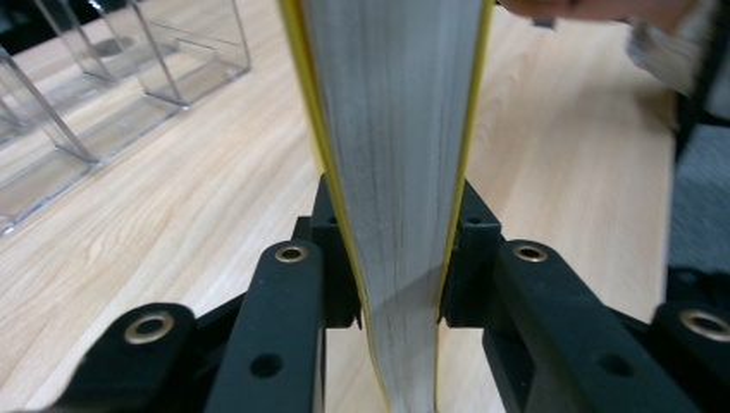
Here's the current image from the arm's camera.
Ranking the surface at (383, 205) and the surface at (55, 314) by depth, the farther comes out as the surface at (55, 314).
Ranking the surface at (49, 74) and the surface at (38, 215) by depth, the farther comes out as the surface at (49, 74).
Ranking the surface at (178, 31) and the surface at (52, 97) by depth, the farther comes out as the surface at (178, 31).
